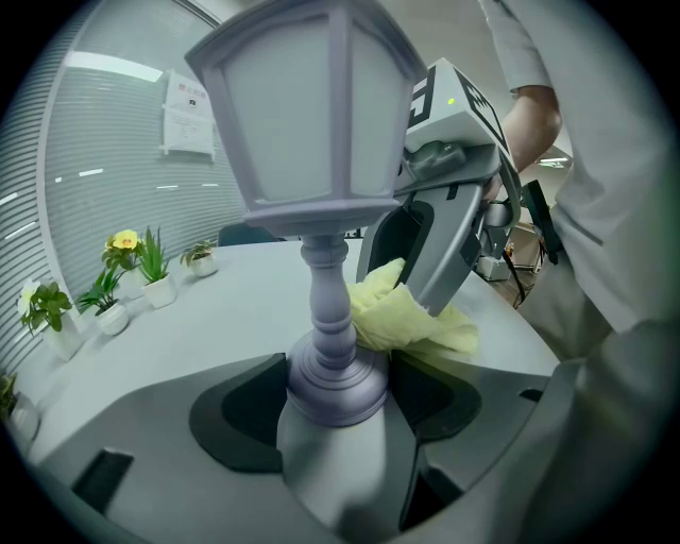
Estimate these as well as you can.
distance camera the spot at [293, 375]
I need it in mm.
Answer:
81 mm
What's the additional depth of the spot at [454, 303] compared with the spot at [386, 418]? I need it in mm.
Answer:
99 mm
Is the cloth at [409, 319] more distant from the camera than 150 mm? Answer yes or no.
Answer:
no
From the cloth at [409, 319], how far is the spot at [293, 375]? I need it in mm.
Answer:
71 mm
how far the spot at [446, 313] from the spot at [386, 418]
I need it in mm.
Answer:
77 mm
